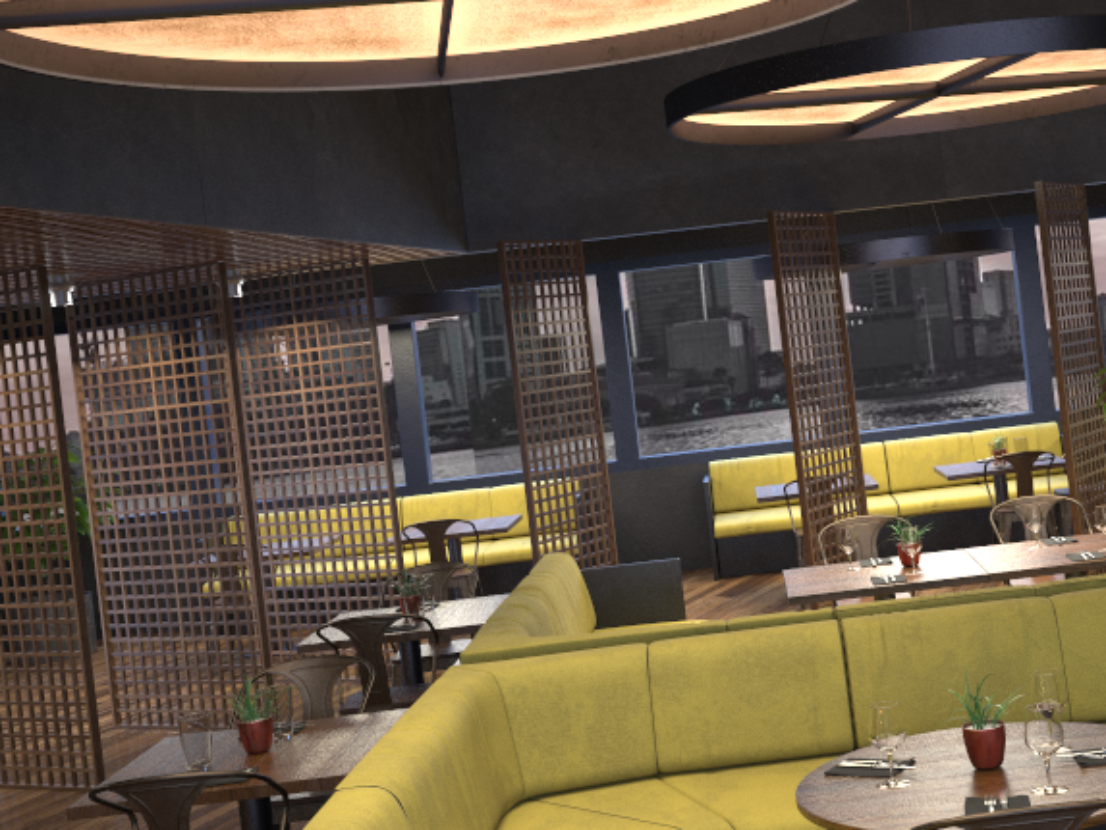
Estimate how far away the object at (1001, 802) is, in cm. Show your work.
Opposite edges: (964, 807), (1030, 801)
Real span ≈ 15.8 cm
Span in the image = √((1030 − 964)² + (807 − 801)²) = 66 px
Focal length ≈ 1710 px
Distance = focal length × real span / span in the image = 1710 × 15.8 / 66 = 409.4 cm
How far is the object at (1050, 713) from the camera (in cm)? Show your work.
Opposite edges: (1052, 670), (1045, 756)
Real span ≈ 22.9 cm
Span in the image = √((1052 − 1045)² + (756 − 670)²) = 86 px
Distance = focal length × real span / span in the image = 1710 × 22.9 / 86 = 455.3 cm
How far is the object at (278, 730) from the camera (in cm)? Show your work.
Opposite edges: (237, 727), (314, 726)
Real span ≈ 26.5 cm
Span in the image = √((314 − 237)² + (727 − 726)²) = 77 px
Distance = focal length × real span / span in the image = 1710 × 26.5 / 77 = 588.5 cm
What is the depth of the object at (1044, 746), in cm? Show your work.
Opposite edges: (1042, 701), (1048, 795)
Real span ≈ 22.8 cm
Span in the image = √((1048 − 1042)² + (795 − 701)²) = 94 px
Distance = focal length × real span / span in the image = 1710 × 22.8 / 94 = 414.8 cm
